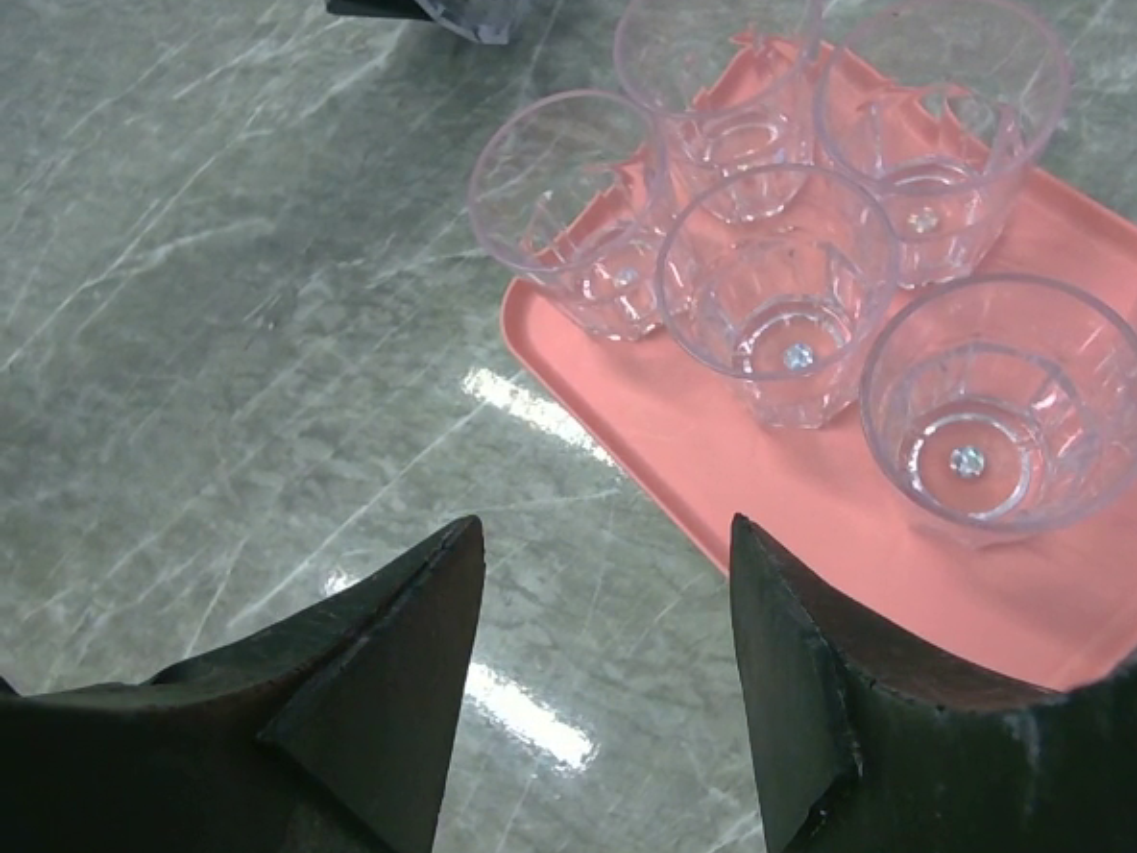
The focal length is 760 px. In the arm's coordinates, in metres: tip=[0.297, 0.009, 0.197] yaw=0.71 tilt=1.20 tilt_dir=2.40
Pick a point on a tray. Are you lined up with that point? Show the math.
Tray: at (1051, 609)
Spot straight below the gripper: (748, 616)
Error right in the image ≈ 0.116 m
Error up in the image ≈ 0.000 m
Image right, in the arm's axes = (cos(yaw), sin(yaw)) = (cos(0.71), sin(0.71)) = (0.758, 0.652)
Image up, in the arm's axes = (-sin(yaw), cos(yaw)) = (-0.652, 0.758)
Move = error right * image right + error up * image up = 0.116 * (0.758, 0.652) + 0.000 * (-0.652, 0.758) = (0.088, 0.076) m
Target = tip + move = (0.297, 0.009) + (0.088, 0.076) = (0.385, 0.085) m
Length of the move = sqrt(0.088^2 + 0.076^2) = 0.116 m
Lined up (within 0.02 m)? 0.116 >= 0.02, so no
